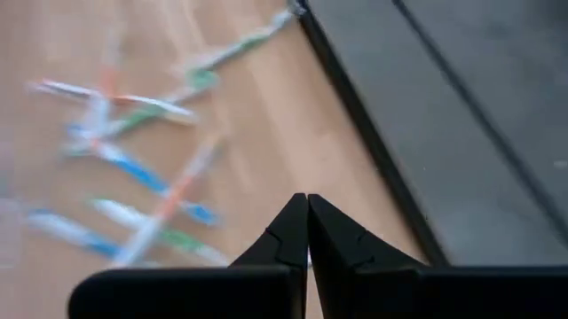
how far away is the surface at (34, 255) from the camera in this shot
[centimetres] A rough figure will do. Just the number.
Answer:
26
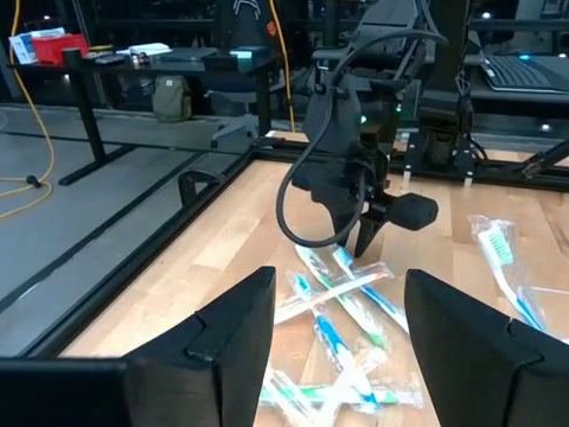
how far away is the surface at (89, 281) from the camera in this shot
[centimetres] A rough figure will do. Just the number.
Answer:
183
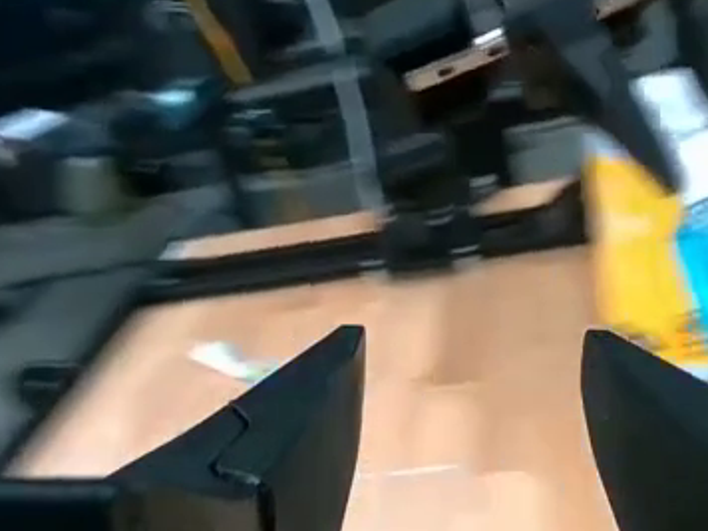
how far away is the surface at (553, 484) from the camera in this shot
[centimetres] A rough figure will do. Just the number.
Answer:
44
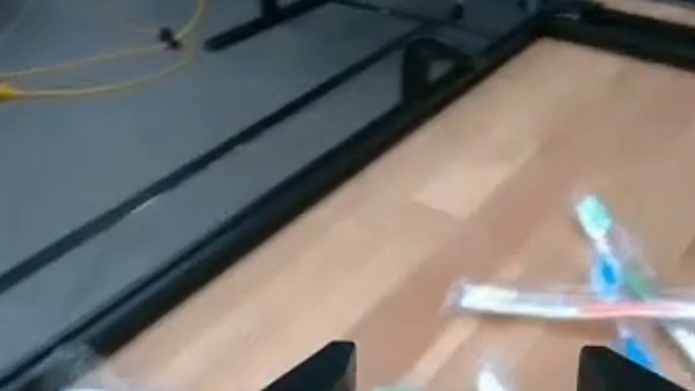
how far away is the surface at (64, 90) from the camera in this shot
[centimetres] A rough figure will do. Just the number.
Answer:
275
